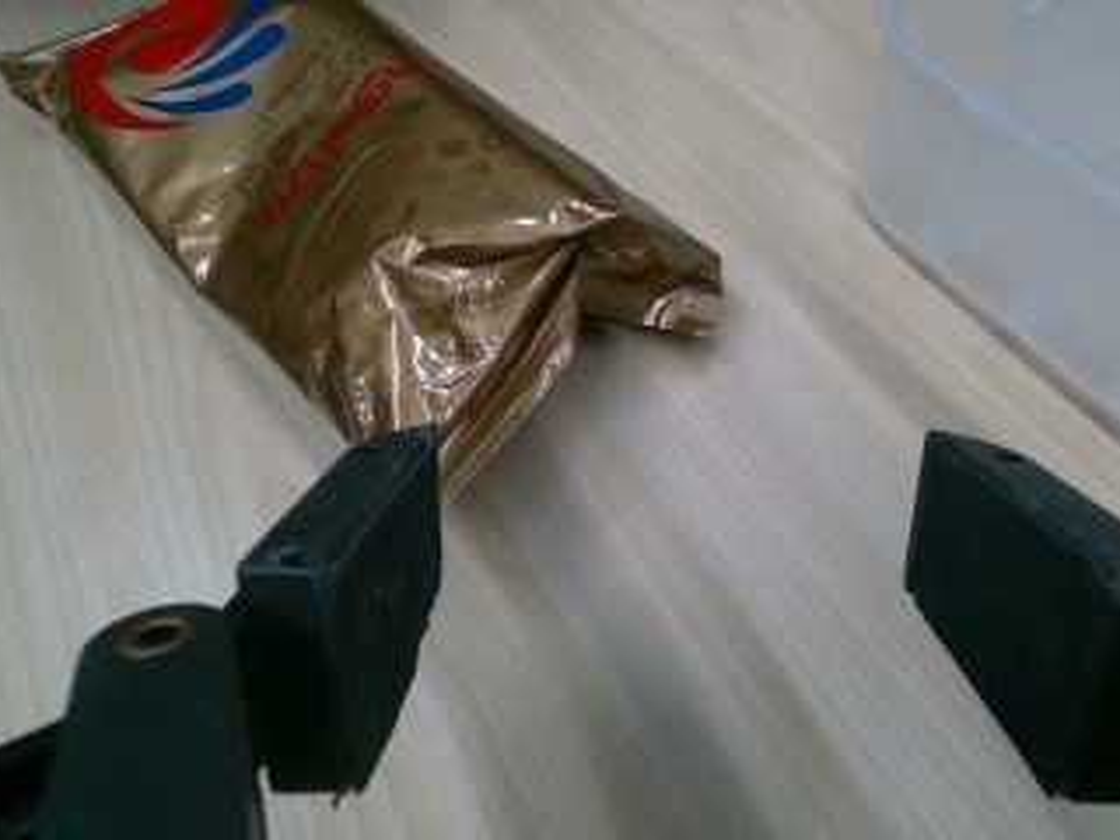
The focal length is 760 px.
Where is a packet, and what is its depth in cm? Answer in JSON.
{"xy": [383, 222], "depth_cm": 15.0}
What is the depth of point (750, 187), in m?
0.195
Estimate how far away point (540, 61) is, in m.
0.225
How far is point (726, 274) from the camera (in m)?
0.181
